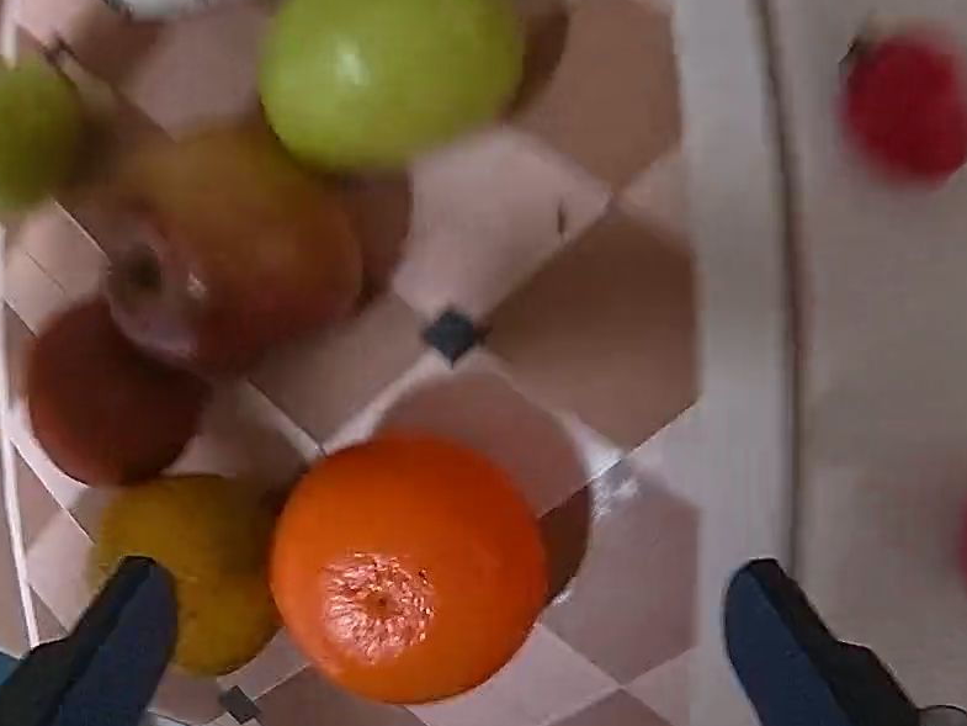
Can you tell how far the lemon located at (203, 525) is from the camera in cm? Reply in plain English.

Approximately 18.7 cm.

Grasp planning: width of the orange fruit located at (408, 565) in cm? Reply in plain English.

Somewhere near 6.2 cm.

